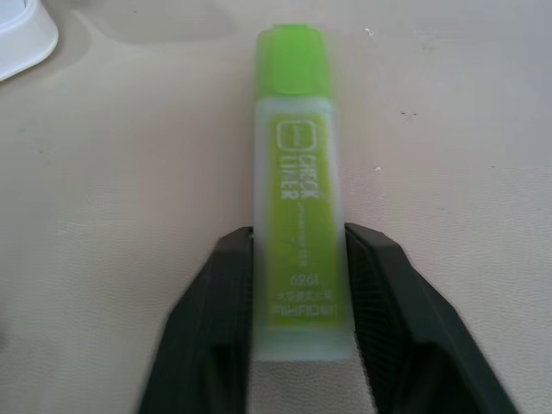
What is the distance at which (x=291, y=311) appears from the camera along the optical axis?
0.080 metres

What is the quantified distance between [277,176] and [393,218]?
0.044 metres

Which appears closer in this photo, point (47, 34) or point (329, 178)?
point (329, 178)

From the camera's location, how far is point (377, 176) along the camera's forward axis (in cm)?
11.6

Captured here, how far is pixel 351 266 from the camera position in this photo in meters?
0.083

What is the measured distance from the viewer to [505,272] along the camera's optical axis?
0.103 meters

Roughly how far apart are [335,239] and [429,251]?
0.041 meters

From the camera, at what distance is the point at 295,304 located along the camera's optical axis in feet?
0.263

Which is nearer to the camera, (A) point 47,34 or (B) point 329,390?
(B) point 329,390

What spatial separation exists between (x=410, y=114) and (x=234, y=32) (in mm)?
81

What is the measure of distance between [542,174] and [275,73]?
0.327 feet

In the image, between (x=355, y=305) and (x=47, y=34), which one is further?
(x=47, y=34)

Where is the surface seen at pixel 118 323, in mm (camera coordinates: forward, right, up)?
(97, -44, -34)

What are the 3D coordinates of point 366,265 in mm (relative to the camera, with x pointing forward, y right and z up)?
(73, 21, -13)

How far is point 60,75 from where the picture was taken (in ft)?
0.459

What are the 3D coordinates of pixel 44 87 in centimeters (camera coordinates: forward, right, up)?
(13.6, -9.2, 4.9)

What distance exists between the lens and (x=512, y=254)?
4.15 inches

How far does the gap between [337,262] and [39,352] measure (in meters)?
0.090

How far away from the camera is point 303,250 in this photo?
84 millimetres

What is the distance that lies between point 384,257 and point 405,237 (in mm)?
42

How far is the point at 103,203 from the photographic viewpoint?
11.6cm
